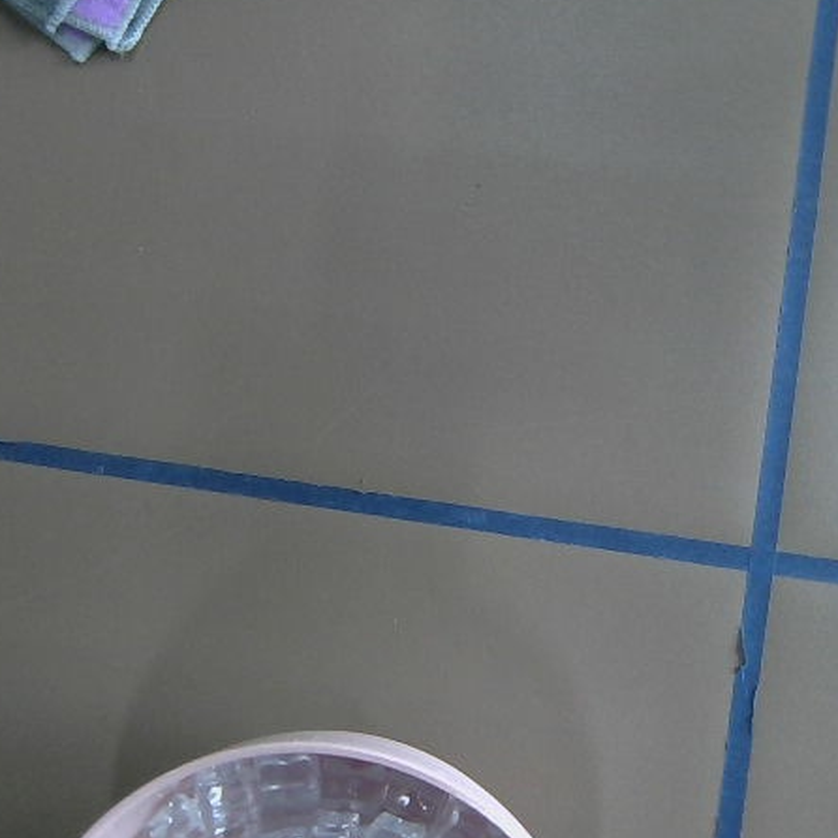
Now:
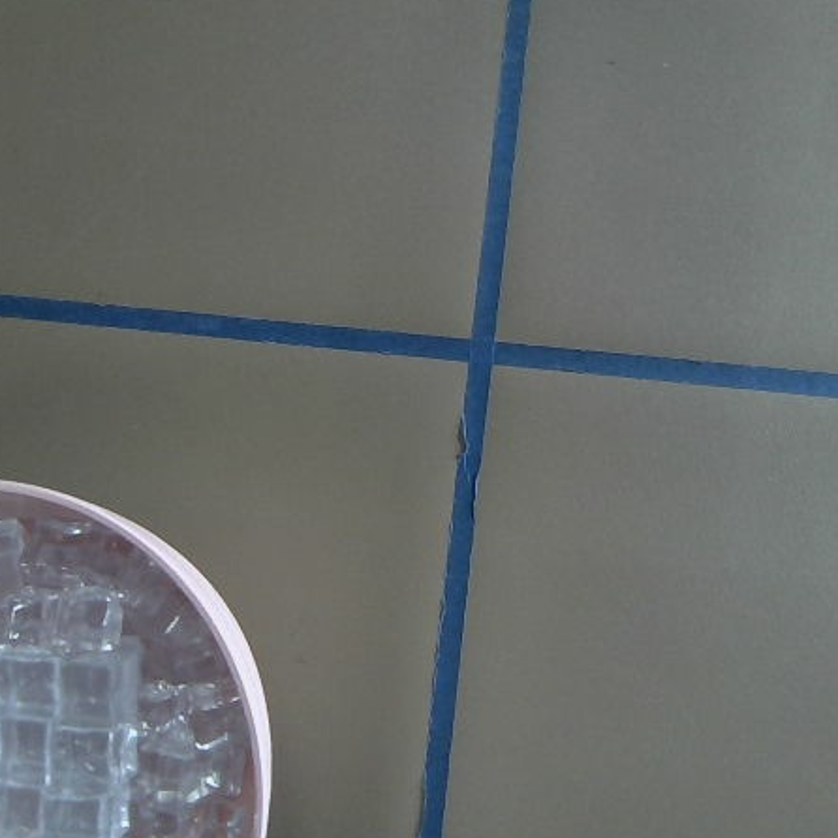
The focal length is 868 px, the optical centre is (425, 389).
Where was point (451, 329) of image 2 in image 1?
[730, 536]
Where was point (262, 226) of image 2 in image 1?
[531, 418]
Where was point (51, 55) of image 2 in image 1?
[311, 228]
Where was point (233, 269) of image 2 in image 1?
[501, 462]
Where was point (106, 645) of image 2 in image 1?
out of view
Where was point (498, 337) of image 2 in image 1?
[781, 546]
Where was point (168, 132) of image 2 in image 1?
[434, 315]
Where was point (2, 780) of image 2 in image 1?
out of view
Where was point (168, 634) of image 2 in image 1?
out of view
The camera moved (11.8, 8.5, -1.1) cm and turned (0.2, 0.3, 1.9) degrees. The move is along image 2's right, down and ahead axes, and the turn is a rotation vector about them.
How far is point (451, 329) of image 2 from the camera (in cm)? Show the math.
Match in image 1: (730, 536)
Lens distortion: small
Corrected for the turn = (730, 536) rotated by (-0.2, -0.3, -1.9) degrees = (730, 529)
Disparity in x = 730 − 451 = 279 px
Pixels from centre = 730 − 425 = 305 px
Depth = (focal length × move right − pixels from centre × move ahead) / disparity = (868 × 11.8 − 305 × (-1.1)) / 279 = (10242.4 − (-335.5)) / 279 = 10577.9 / 279 = 37.9 cm
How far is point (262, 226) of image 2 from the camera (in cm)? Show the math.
Match in image 1: (531, 418)
Lens distortion: small
Corrected for the turn = (531, 418) rotated by (-0.2, -0.3, -1.9) degrees = (527, 418)
Disparity in x = 527 − 262 = 265 px
Pixels from centre = 527 − 425 = 102 px
Depth = (focal length × move right − pixels from centre × move ahead) / disparity = (868 × 11.8 − 102 × (-1.1)) / 265 = (10242.4 − (-112.2)) / 265 = 10354.6 / 265 = 39.1 cm
